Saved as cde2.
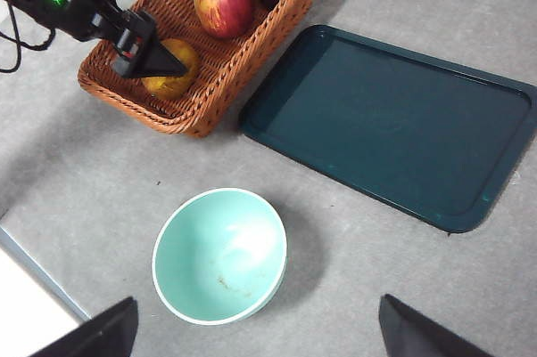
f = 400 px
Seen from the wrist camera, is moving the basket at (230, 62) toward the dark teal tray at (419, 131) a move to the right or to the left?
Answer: right
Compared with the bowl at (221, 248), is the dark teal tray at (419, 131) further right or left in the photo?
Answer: right
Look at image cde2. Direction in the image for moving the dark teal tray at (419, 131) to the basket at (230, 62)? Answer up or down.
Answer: up
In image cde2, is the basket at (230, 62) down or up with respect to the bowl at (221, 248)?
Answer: up
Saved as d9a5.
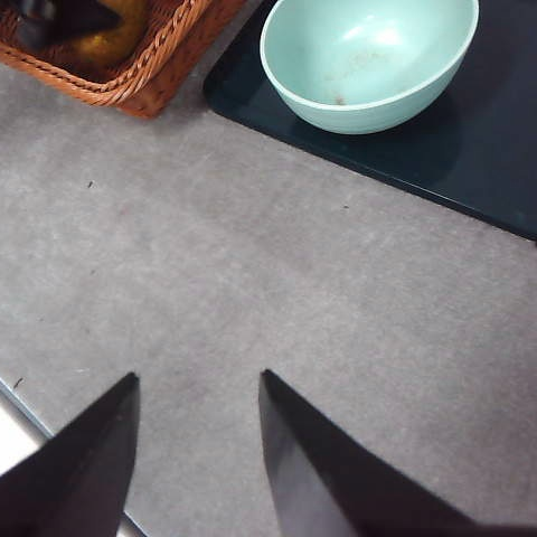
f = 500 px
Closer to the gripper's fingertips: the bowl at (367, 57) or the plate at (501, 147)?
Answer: the plate
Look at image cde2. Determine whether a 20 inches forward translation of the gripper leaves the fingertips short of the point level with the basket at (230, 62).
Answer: no
